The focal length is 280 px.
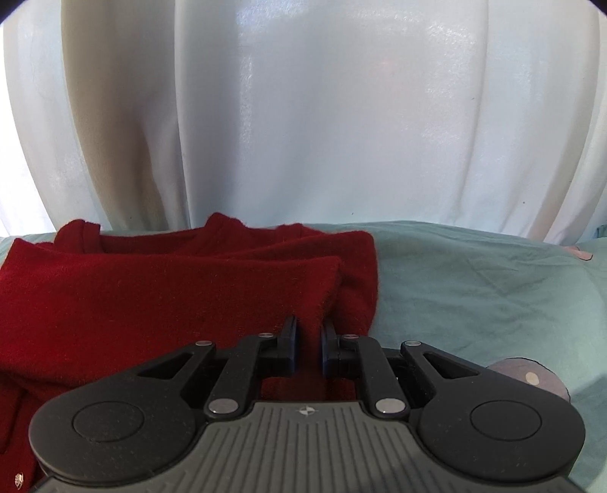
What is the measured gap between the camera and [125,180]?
260 mm

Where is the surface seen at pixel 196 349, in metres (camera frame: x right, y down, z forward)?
(-0.037, 0.031, 0.080)

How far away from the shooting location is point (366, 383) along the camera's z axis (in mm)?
64

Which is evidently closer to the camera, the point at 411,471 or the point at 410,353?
the point at 411,471

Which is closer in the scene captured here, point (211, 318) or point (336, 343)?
point (336, 343)

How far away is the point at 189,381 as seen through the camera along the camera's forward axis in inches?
2.46

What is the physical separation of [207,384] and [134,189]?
28.9cm

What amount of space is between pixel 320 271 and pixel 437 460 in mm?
118

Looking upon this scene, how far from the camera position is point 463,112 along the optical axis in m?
0.25

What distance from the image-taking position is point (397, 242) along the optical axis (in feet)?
0.80

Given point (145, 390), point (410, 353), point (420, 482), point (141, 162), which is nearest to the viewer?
point (420, 482)

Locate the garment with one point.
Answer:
(152, 291)

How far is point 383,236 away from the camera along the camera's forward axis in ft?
0.83

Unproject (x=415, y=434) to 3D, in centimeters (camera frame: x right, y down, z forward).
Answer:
(2.1, 3.7, 4.5)

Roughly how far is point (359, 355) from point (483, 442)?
48mm

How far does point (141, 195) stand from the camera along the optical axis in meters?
0.28

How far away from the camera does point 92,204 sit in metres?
0.30

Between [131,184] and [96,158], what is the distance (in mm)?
58
